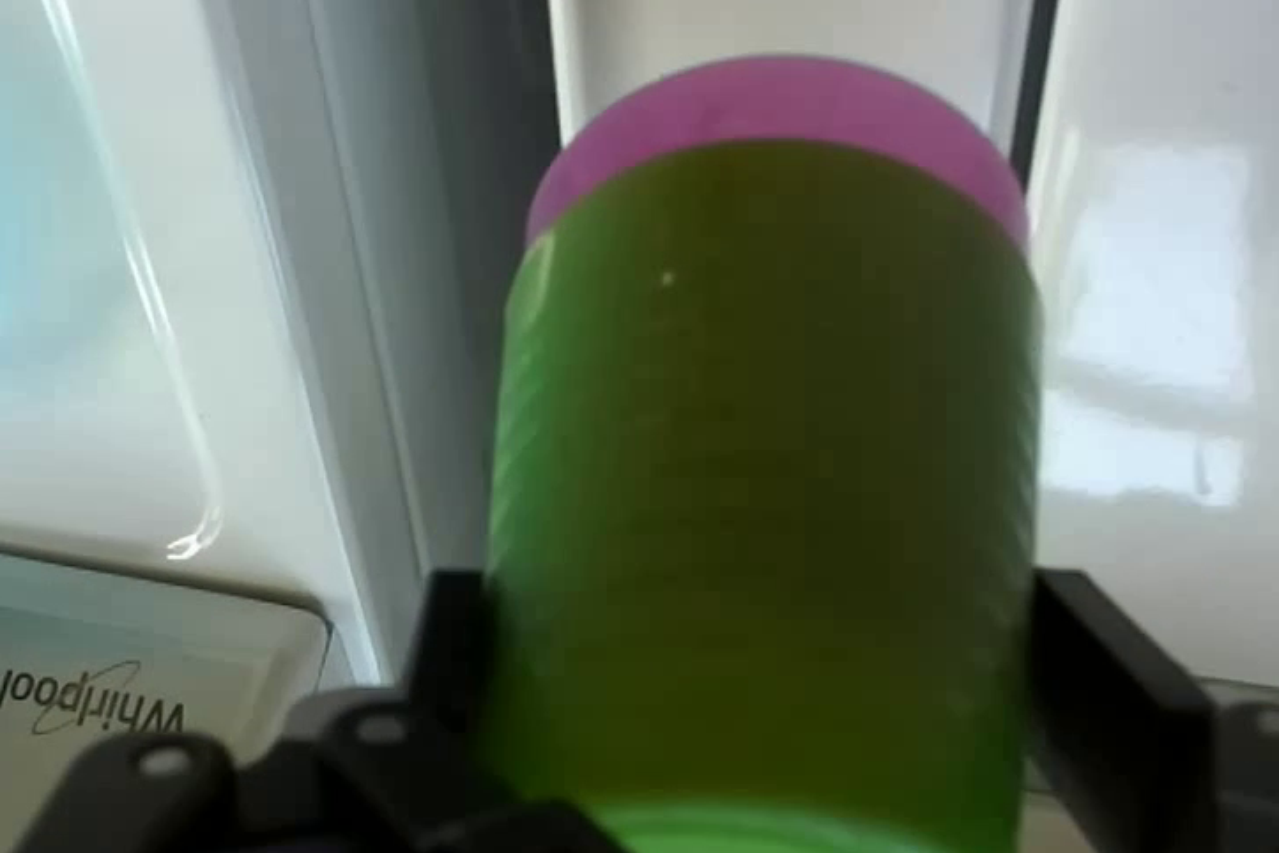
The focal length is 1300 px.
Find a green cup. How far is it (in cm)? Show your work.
Position in the image: (765, 445)
Edges: (492, 516), (1029, 542)
Span in the image = √((1029 − 492)² + (542 − 516)²) = 538 px
Actual span ≈ 6.3 cm
Distance from the camera = focal length × actual span / span in the image = 1300 × 6.3 / 538 = 15.2 cm
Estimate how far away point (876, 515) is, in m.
0.139
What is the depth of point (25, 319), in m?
0.340
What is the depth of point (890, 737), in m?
0.131
